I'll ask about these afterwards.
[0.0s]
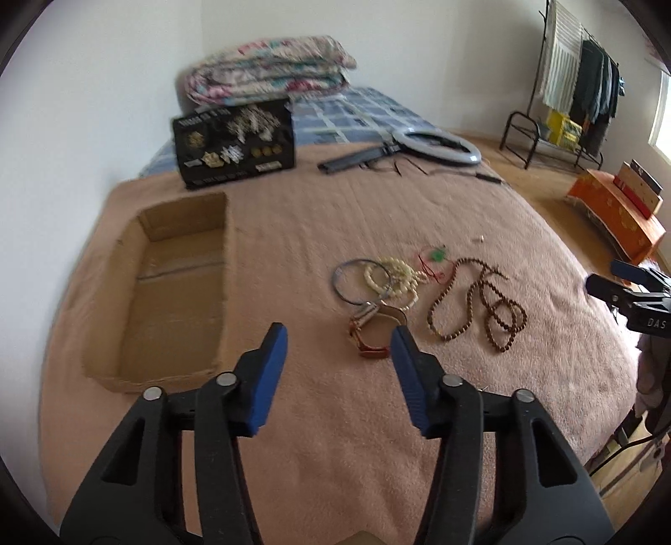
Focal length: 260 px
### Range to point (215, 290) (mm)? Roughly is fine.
279

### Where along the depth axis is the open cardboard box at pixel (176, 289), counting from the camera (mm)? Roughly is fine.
277

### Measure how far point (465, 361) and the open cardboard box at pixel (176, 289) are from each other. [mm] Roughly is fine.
346

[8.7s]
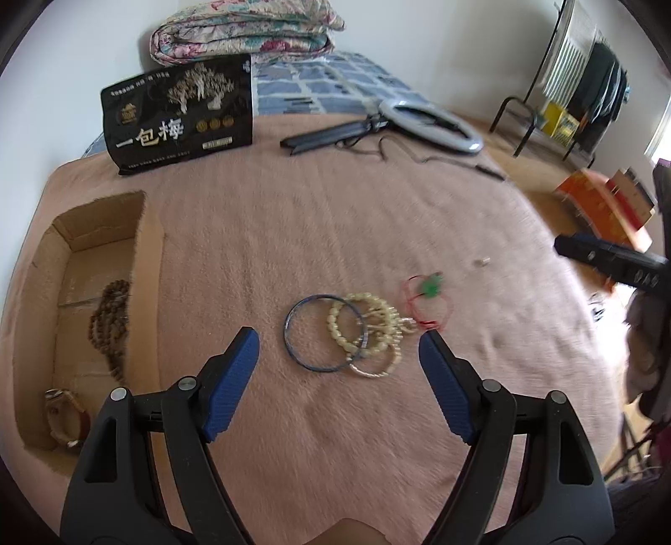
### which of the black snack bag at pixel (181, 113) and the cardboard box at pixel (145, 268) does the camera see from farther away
black snack bag

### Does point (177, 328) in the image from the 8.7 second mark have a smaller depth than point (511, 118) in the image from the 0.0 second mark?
Yes

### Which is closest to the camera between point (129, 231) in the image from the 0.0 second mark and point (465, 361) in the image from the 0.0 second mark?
point (465, 361) in the image from the 0.0 second mark

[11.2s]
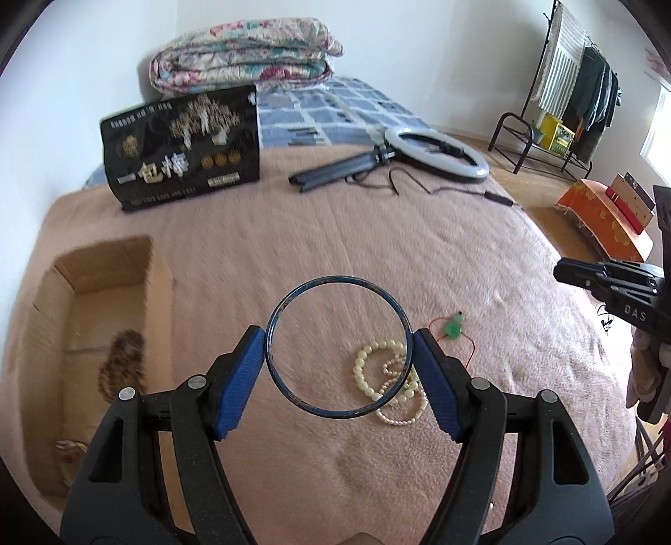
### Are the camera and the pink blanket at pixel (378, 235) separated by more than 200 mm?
Yes

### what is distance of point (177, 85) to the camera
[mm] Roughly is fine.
623

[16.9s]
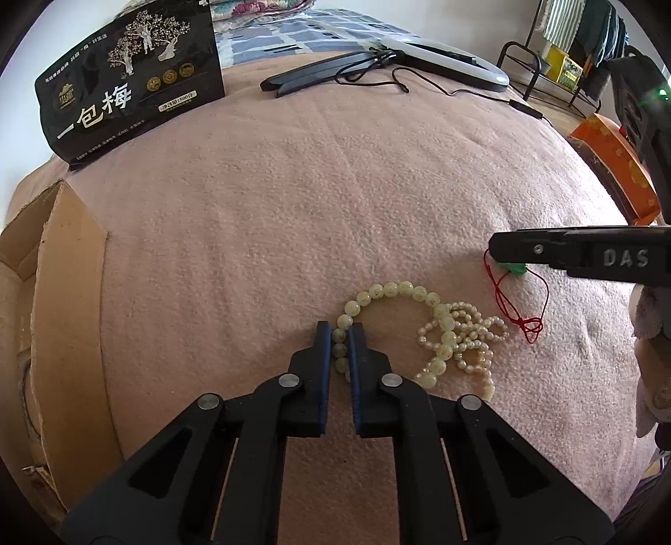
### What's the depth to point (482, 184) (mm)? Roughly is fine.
173

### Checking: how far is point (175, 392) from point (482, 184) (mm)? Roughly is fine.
242

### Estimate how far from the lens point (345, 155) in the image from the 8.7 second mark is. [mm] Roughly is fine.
371

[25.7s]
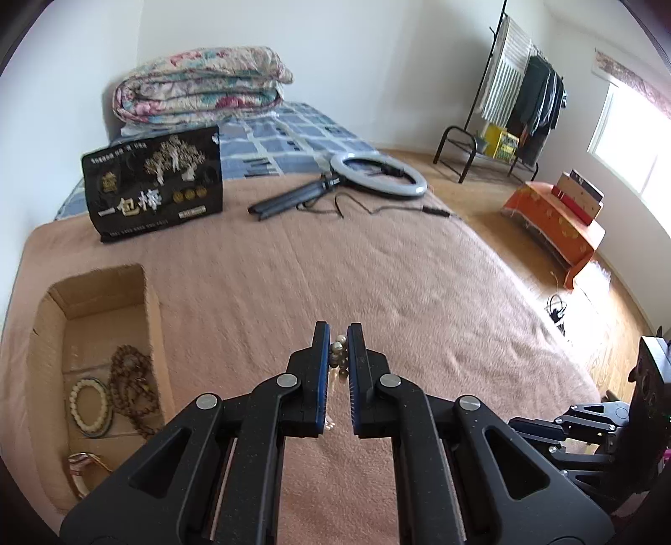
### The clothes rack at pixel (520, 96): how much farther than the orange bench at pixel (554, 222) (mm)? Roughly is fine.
205

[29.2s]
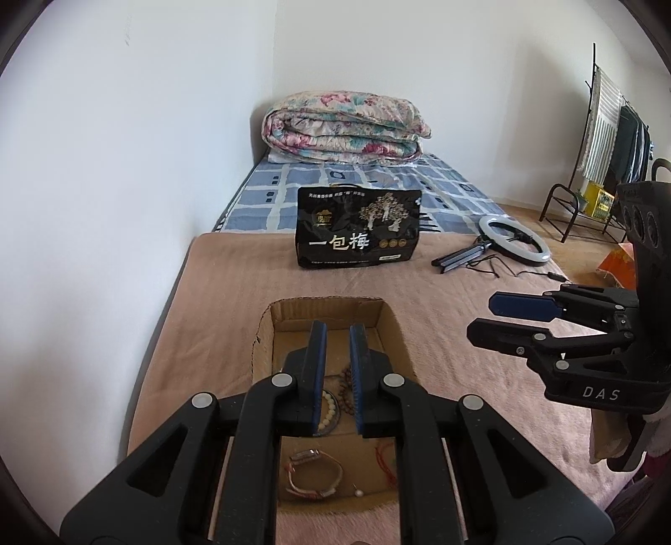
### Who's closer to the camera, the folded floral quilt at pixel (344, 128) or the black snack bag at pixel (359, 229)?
black snack bag

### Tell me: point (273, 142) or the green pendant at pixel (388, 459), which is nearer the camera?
green pendant at pixel (388, 459)

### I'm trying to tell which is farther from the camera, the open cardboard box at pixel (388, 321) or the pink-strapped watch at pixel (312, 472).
open cardboard box

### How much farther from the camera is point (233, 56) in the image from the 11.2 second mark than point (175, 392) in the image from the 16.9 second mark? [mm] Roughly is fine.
546

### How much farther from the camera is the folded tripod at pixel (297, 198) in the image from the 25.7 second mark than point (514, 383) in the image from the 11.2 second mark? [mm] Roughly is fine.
247

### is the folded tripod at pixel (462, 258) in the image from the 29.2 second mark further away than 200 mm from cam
Yes

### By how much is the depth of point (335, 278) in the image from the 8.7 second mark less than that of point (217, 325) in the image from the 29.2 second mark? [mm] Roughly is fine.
112

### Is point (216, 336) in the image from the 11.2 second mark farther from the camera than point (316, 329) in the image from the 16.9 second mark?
Yes

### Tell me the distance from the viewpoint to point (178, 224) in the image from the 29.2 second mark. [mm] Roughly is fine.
427

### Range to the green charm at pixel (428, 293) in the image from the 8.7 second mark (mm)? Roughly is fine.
247

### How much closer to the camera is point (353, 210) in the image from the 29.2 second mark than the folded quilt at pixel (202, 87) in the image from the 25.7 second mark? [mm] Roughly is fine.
264

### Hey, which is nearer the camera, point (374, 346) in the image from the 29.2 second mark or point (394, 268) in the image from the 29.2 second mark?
point (374, 346) in the image from the 29.2 second mark

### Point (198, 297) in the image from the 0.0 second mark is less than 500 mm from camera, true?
Yes

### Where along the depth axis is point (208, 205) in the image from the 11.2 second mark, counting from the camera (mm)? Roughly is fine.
318

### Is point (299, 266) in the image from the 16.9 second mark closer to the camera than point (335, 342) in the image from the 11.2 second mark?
Yes

